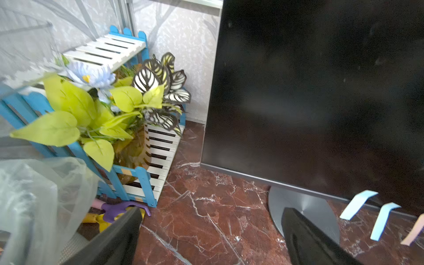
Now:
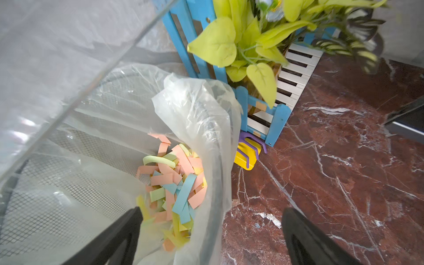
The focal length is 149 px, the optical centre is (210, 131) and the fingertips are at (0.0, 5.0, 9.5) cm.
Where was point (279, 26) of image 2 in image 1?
[121, 115]
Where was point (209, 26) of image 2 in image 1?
[43, 117]
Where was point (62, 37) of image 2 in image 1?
out of view
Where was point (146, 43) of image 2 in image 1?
out of view
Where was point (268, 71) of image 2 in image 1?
[106, 145]
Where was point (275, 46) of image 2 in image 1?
[116, 127]
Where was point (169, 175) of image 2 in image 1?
out of view
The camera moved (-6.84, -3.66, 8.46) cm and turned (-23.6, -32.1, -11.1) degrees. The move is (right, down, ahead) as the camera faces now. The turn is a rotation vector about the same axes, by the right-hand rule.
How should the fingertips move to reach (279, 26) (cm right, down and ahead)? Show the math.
In image 1: (121, 115)
Lens distortion: small
With the camera's turn undone = (121, 115) rotated by (23.6, 32.1, 11.1) degrees = (219, 43)
Parallax in x = 219 − 279 = -60 px
Pixels from centre = 219 − 210 = 9 px
Depth = (focal length × move right − pixels from centre × move ahead) ÷ parallax = (149 × (-6.84) − 9 × 8.46) ÷ (-60) = (-1019.16 − 76.14) ÷ (-60) = -1095.3 ÷ (-60) = 18.3 cm
Right of the camera ≈ 8.5 cm
Down from the camera ≈ -12.1 cm
Offset = (right, down, depth) − fingertips = (8.5, -12.1, 18.3) − (0.0, 5.0, 9.5) = (8.5, -17.1, 8.8) cm
Is that point where the fingertips would close? no
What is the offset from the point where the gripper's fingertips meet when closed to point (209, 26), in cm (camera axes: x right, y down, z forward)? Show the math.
In image 1: (43, 117)
Lens distortion: small
With the camera's turn undone = (43, 117) rotated by (23.6, 32.1, 11.1) degrees = (166, 44)
Parallax in x = 166 − 209 = -43 px
Pixels from centre = 166 − 210 = -44 px
Depth = (focal length × move right − pixels from centre × move ahead) ÷ parallax = (149 × (-6.84) − (-44) × 8.46) ÷ (-43) = (-1019.16 − (-372.24)) ÷ (-43) = -646.92 ÷ (-43) = 15.0 cm
Right of the camera ≈ -0.1 cm
Down from the camera ≈ -9.9 cm
Offset = (right, down, depth) − fingertips = (-0.1, -9.9, 15.0) − (0.0, 5.0, 9.5) = (-0.1, -14.9, 5.5) cm
Is that point where the fingertips would close? no
